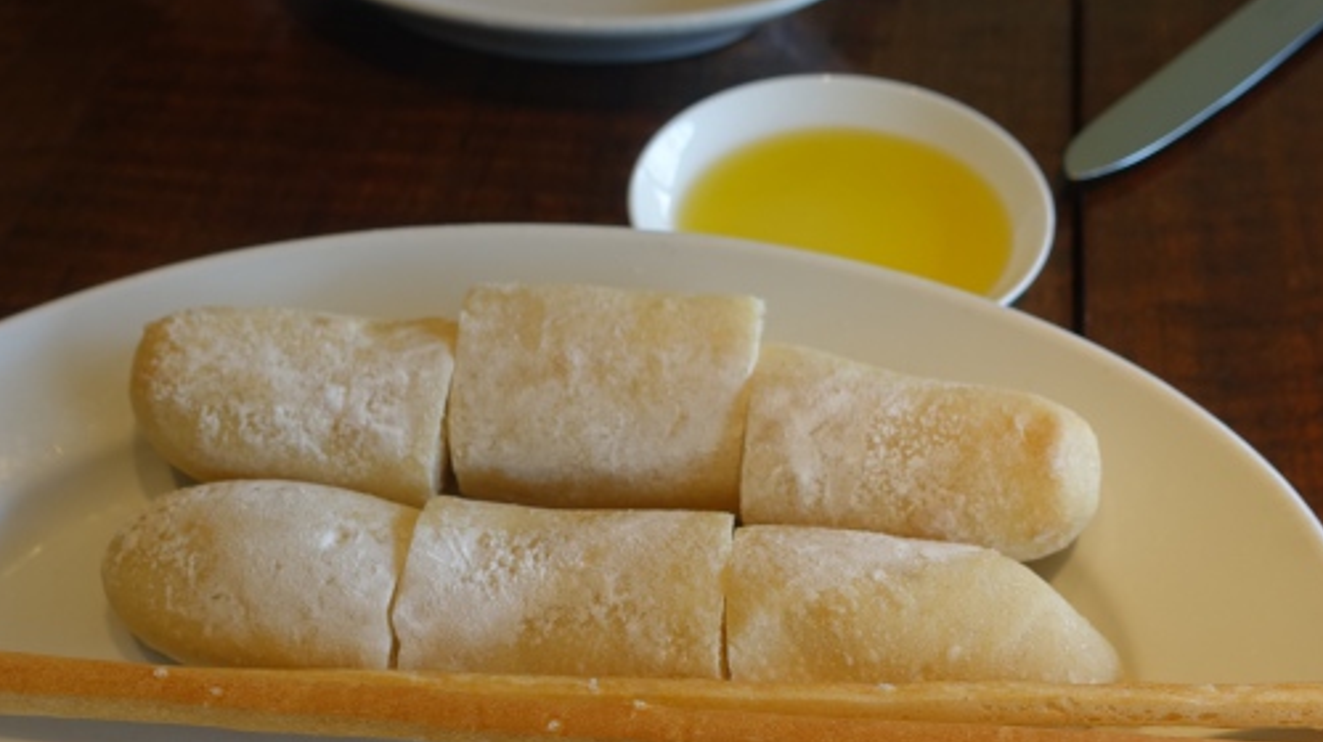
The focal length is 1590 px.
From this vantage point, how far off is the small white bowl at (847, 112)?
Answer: 0.370 metres.
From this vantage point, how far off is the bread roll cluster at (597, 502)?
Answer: 0.282 metres.
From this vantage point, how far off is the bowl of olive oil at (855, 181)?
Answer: 0.365 metres.
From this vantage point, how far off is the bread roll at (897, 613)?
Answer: 0.248 metres.
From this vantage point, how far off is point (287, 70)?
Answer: 0.426 metres.
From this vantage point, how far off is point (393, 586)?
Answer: 0.261 metres.
